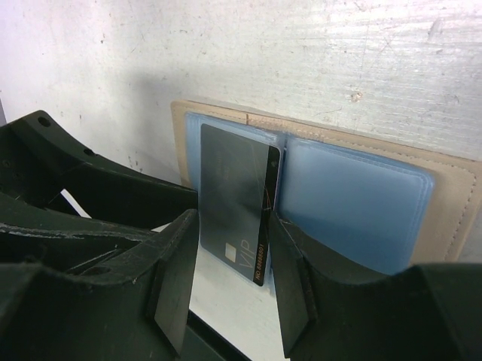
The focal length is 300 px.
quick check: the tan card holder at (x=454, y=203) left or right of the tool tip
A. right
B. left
A
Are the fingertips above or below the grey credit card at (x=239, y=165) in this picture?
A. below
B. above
A
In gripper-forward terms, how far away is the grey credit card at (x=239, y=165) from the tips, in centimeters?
2.7 cm
